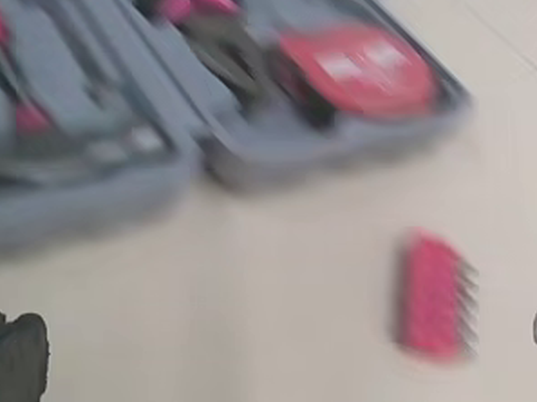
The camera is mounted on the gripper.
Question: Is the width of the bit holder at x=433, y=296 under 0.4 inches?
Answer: no

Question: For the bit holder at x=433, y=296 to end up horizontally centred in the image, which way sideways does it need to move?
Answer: left

